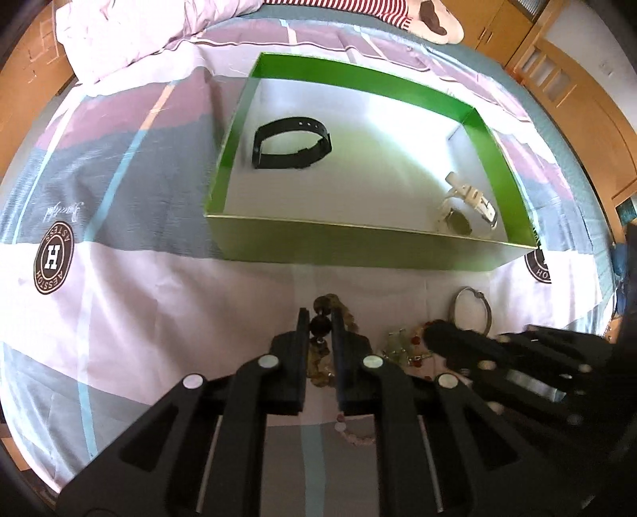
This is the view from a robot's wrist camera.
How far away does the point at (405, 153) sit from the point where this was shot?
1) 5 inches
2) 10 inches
2
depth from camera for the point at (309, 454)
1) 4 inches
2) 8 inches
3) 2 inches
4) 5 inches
4
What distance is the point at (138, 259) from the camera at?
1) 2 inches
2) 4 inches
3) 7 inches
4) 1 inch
3
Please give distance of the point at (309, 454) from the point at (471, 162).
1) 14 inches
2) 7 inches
1
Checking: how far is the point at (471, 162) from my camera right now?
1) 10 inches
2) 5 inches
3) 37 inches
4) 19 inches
1
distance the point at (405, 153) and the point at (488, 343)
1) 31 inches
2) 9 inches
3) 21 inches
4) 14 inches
2
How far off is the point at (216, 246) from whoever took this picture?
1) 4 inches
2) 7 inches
2
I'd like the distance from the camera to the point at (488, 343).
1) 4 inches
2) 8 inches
1
